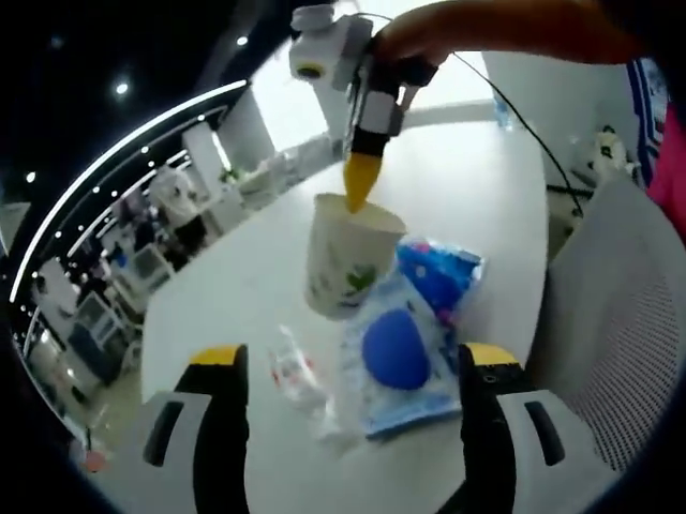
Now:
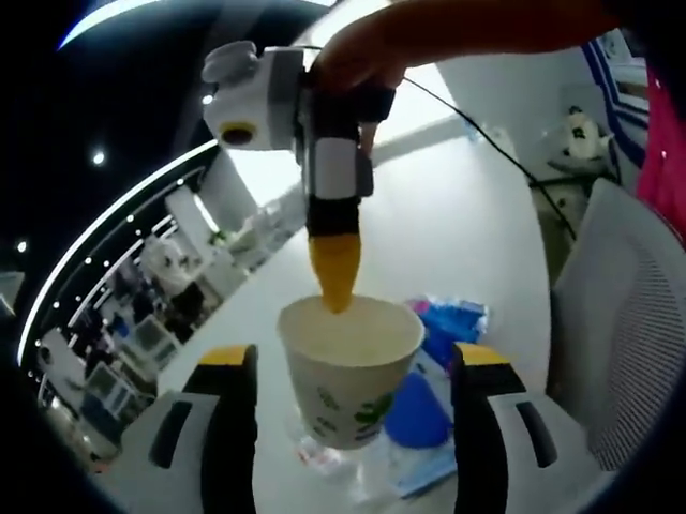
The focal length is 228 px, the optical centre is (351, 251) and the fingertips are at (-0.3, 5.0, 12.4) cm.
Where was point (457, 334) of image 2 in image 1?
[452, 278]
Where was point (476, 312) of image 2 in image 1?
[473, 262]
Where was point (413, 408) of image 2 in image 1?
[395, 345]
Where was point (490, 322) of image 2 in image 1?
[485, 274]
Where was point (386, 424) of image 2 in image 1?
[366, 354]
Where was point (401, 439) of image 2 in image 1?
[378, 374]
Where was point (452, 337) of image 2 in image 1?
[448, 281]
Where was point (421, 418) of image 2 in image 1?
[402, 358]
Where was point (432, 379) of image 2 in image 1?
[420, 321]
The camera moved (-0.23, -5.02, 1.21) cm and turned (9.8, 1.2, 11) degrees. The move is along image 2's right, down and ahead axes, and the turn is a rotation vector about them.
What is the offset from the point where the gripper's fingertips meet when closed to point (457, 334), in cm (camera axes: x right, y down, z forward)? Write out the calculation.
Same point in image 1: (452, 278)
Lens distortion: too large to triangulate
Depth ≈ 24.9 cm
Right of the camera ≈ 13.1 cm
Down from the camera ≈ 10.4 cm
From the fingertips = (right, down, depth) − fingertips = (13.1, 10.4, 24.9) − (-0.3, 5.0, 12.4) = (13.4, 5.4, 12.5) cm
Would closing now pinch that exact spot? no
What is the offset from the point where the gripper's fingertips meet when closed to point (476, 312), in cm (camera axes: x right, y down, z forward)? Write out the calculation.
Same point in image 1: (473, 262)
Lens distortion: too large to triangulate
Depth ≈ 26.5 cm
Right of the camera ≈ 16.7 cm
Down from the camera ≈ 8.2 cm
From the fingertips = (right, down, depth) − fingertips = (16.7, 8.2, 26.5) − (-0.3, 5.0, 12.4) = (17.0, 3.2, 14.1) cm
Would closing now pinch that exact spot? no
